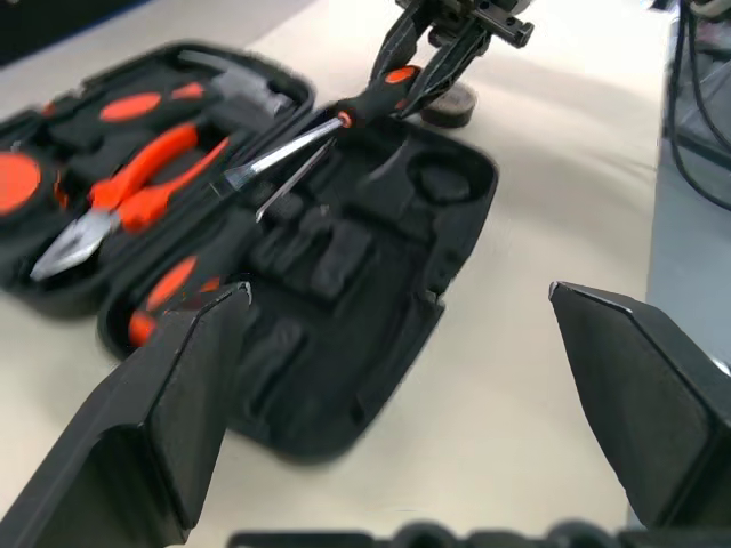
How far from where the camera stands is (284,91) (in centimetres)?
34.8

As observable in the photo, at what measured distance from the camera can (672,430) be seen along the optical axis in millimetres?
65

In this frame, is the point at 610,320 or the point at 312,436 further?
the point at 312,436

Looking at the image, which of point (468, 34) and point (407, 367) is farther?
point (468, 34)

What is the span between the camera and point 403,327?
0.221m

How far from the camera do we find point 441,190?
0.301 m

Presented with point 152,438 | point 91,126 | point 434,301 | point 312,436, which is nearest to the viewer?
point 152,438

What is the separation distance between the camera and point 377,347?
22.9 centimetres

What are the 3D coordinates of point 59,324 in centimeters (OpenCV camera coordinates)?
(-15.7, 2.5, 22.8)

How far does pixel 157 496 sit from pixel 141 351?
0.071ft

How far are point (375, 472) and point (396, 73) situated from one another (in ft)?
0.828

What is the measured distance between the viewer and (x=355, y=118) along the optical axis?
302 mm

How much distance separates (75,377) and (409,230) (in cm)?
19.4

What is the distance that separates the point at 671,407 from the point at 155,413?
0.239ft

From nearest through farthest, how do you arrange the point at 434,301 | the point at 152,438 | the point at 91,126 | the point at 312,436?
the point at 152,438 < the point at 312,436 < the point at 434,301 < the point at 91,126

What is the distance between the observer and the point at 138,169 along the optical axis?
0.266 m

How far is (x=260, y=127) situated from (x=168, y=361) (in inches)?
10.69

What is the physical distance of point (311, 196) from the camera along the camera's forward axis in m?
0.288

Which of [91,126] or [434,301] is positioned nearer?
[434,301]

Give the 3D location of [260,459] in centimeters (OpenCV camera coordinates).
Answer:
(-4.7, 8.2, 20.1)

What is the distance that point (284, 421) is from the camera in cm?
19.9

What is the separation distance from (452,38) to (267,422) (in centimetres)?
27.1

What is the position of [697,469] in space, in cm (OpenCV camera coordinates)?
(4.6, 2.7, 6.1)
